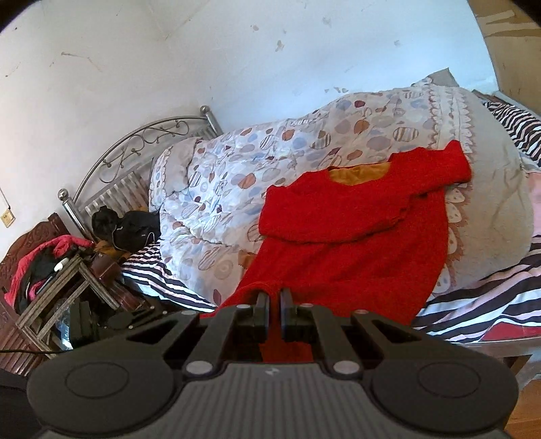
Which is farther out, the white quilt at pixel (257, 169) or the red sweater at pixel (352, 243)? The white quilt
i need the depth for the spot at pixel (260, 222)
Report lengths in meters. 0.579 metres
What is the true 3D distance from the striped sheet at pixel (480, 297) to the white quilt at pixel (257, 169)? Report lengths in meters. 0.824 metres
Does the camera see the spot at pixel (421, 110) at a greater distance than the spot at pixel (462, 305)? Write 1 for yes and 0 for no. 1
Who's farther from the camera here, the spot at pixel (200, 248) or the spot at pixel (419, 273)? The spot at pixel (200, 248)
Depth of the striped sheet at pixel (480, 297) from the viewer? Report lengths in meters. 0.238 metres
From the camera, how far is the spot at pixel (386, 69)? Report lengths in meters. 1.239 metres
